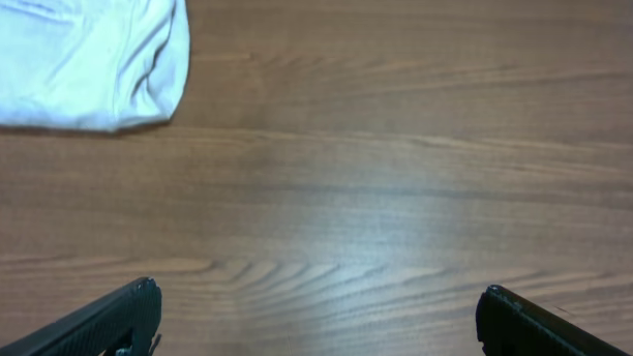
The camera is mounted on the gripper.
which is nearer, pixel (147, 29) or pixel (188, 339) Answer: pixel (188, 339)
Q: distance between pixel (76, 249) and pixel (69, 106)? A rough figure will do. Answer: 0.16m
What distance is pixel (312, 33) from the camera at? A rough figure will do. Answer: 0.48m
Looking at this photo, what's the depth of pixel (44, 90)? A rough figure will do. Answer: 0.38m
Estimate how far pixel (147, 29) lies from pixel (44, 90) in the physical scene. A rough figure will do. Answer: 0.13m
Taking depth into account, what's the distance between pixel (312, 33) and pixel (188, 339)? A rough figure will do. Answer: 0.42m
Pixel (76, 249) — depth? A rough figure will do. Answer: 0.36m
